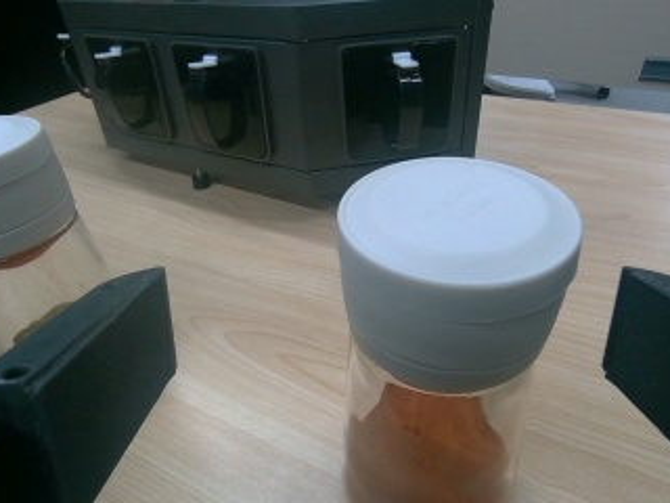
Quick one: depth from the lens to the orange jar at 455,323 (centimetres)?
10.1 cm
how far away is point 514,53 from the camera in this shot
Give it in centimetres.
154.1 cm
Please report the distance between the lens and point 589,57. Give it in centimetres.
143.3 cm
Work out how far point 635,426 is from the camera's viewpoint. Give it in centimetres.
21.6 cm
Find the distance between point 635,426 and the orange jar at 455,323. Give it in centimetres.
18.0 cm
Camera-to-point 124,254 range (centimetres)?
36.3 cm
